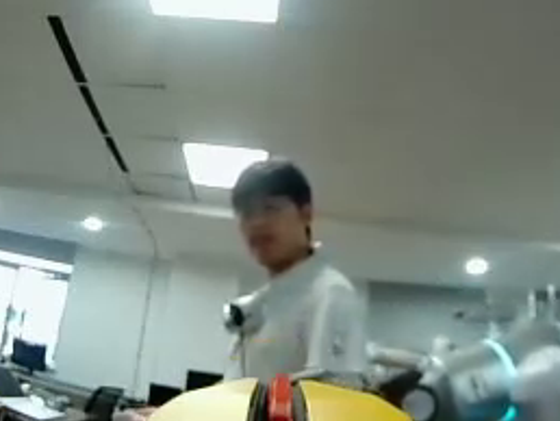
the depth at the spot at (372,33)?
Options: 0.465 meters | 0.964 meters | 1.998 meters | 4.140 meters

1.998 meters

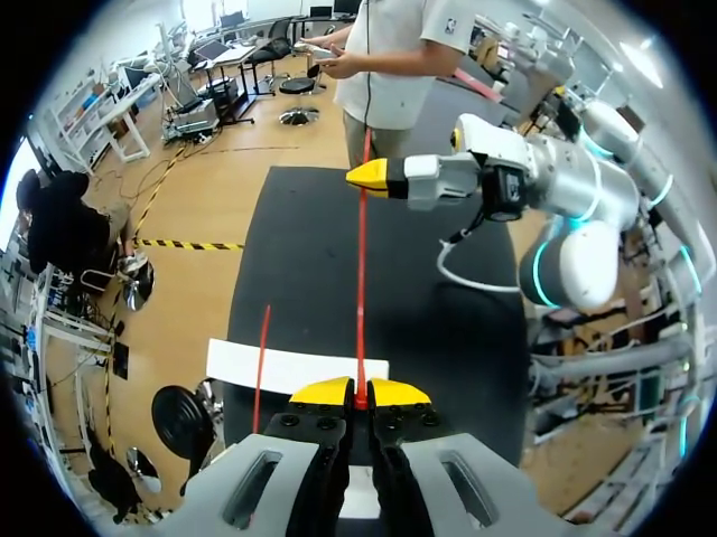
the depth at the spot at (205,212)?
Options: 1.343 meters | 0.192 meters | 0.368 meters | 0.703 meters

1.343 meters

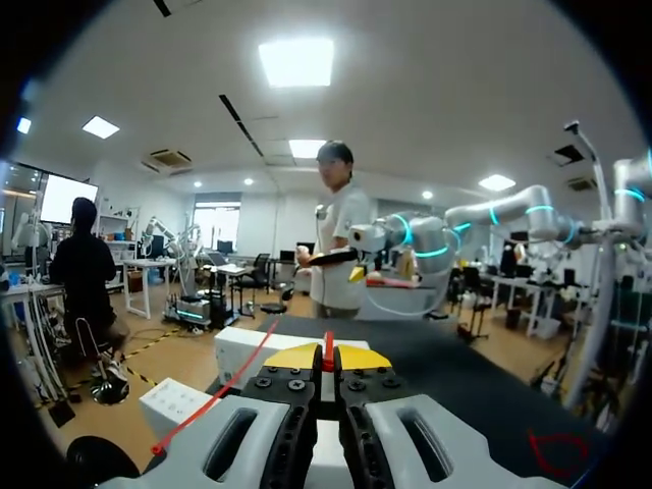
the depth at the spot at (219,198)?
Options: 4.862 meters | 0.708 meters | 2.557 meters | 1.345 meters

4.862 meters

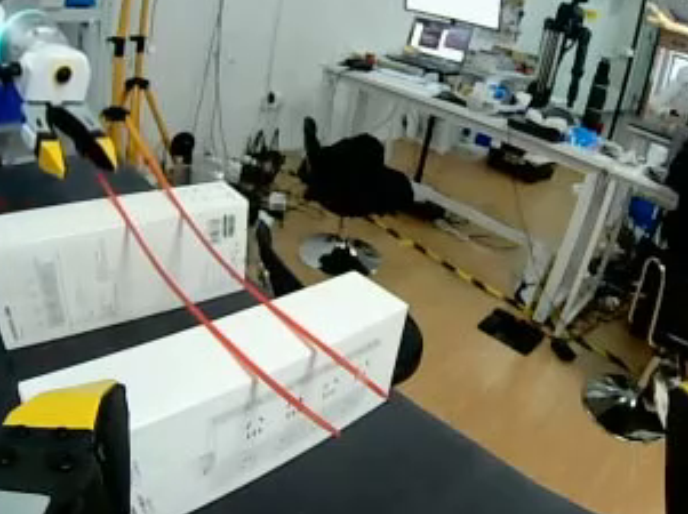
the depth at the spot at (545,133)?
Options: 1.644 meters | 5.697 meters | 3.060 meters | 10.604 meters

1.644 meters

